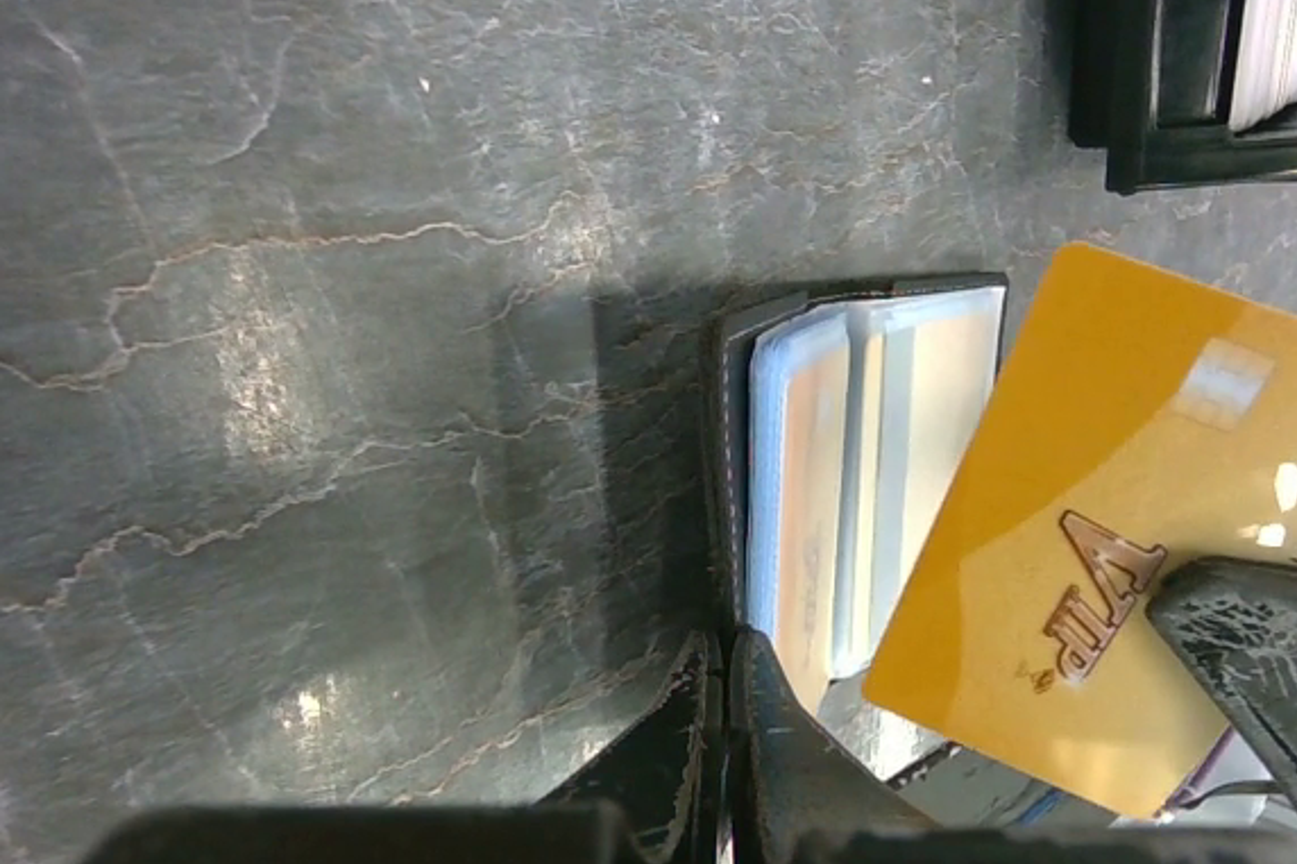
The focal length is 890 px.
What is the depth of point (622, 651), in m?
0.184
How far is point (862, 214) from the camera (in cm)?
20.4
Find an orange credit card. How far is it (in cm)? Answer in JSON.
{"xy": [1171, 422], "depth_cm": 12.3}
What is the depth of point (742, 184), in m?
0.176
